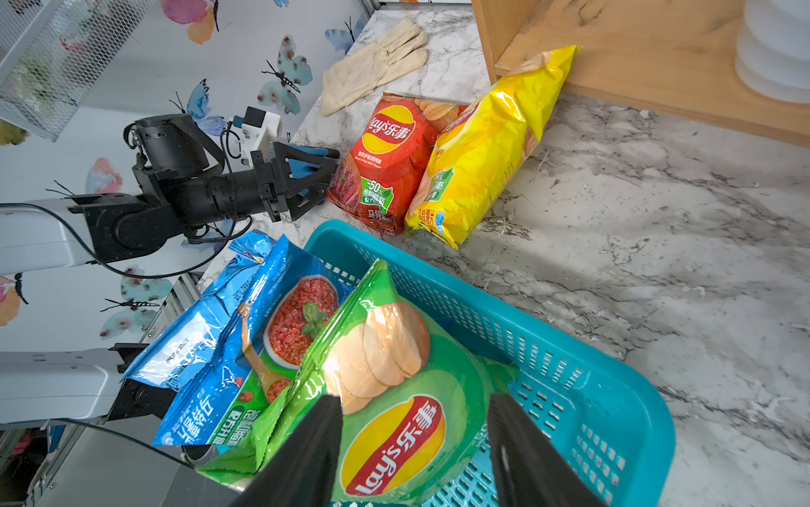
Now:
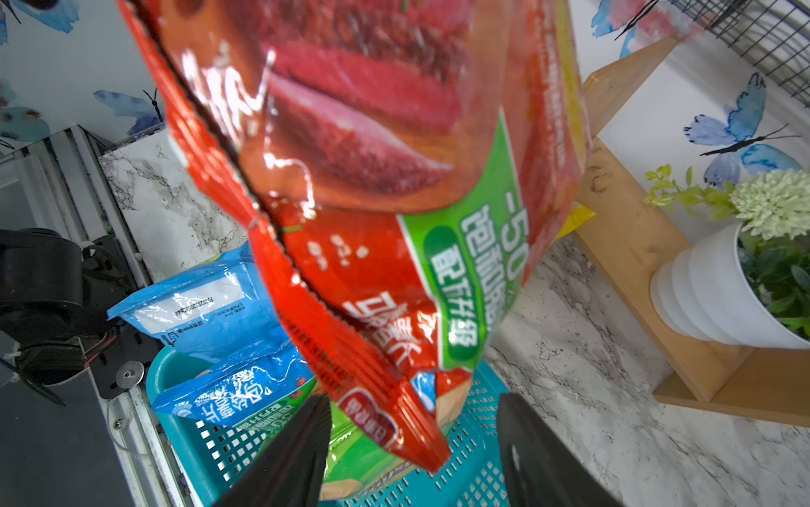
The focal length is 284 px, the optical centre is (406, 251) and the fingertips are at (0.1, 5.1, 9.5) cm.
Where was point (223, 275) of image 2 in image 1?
[192, 316]
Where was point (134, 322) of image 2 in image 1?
[143, 380]
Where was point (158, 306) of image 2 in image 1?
[153, 360]
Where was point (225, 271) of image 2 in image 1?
[192, 313]
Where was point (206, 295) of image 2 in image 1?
[183, 338]
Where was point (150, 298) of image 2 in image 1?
[144, 356]
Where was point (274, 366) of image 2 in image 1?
[217, 375]
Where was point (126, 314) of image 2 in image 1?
[133, 374]
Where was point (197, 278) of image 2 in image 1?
[174, 327]
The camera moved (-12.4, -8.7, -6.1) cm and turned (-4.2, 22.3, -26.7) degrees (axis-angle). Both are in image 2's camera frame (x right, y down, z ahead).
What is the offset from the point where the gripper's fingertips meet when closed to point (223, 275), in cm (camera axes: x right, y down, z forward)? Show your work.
Match in image 1: (192, 316)
Lens distortion: small
Corrected for the turn = (192, 316) rotated by (4.2, -22.3, 26.7) degrees = (-75, 129)
Parallax in x = -75 - 223 = -298 px
Pixels from centre = -75 - 406 = -481 px
Depth = (focal length * move right - pixels from centre * move ahead) / parallax = (284 * (-12.4) - (-481) * (-6.1)) / (-298) = (-3521.6 - 2934.1) / (-298) = -6455.7 / (-298) = 21.7 cm
Right of the camera ≈ -14.1 cm
Down from the camera ≈ 1.7 cm
Offset = (right, down, depth) - fingertips = (-14.1, 1.7, 21.7) - (0.1, 5.1, 9.5) = (-14.2, -3.4, 12.2) cm
Would the fingertips close on that exact spot? no
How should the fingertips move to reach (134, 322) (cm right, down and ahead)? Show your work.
Match in image 1: (143, 380)
Lens distortion: small
Corrected for the turn = (143, 380) rotated by (4.2, -22.3, 26.7) degrees = (-259, 178)
Parallax in x = -259 - 134 = -393 px
Pixels from centre = -259 - 406 = -665 px
Depth = (focal length * move right - pixels from centre * move ahead) / parallax = (284 * (-12.4) - (-665) * (-6.1)) / (-393) = (-3521.6 - 4056.5) / (-393) = -7578.1 / (-393) = 19.3 cm
Right of the camera ≈ -18.6 cm
Down from the camera ≈ 4.5 cm
Offset = (right, down, depth) - fingertips = (-18.6, 4.5, 19.3) - (0.1, 5.1, 9.5) = (-18.7, -0.6, 9.8) cm
Would the fingertips close on that exact spot? no
